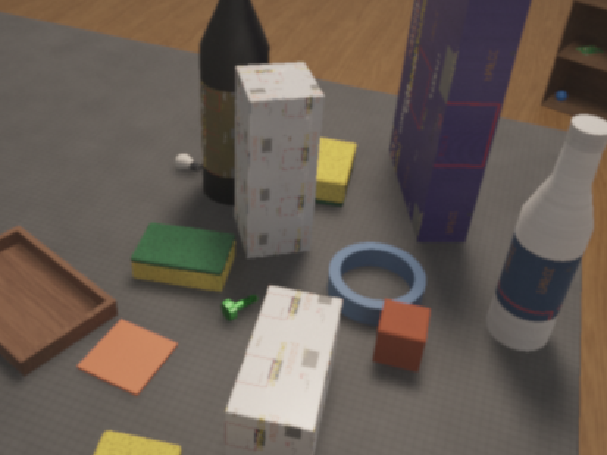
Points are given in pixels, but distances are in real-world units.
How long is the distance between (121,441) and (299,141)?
0.309 m

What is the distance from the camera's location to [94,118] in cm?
93.5

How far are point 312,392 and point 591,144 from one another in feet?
0.940

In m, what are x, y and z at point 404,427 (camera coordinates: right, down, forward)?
(0.085, 0.168, 0.578)

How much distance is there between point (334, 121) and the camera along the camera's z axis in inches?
38.22

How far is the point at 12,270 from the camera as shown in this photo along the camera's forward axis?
68.6 centimetres

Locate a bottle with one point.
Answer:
(548,242)

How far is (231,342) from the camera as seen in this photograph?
0.637 meters

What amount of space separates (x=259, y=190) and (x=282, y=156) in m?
0.044

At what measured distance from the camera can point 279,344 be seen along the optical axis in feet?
1.793

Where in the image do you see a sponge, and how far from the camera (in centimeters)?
(184,256), 68.3 centimeters

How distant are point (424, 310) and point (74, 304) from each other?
0.334m

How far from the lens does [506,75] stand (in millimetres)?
643

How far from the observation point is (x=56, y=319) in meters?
0.640

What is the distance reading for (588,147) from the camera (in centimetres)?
52.8

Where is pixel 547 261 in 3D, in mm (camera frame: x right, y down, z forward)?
(208, 29, 585)

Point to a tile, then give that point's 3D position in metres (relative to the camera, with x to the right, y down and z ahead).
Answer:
(128,357), at (-0.157, 0.117, 0.610)
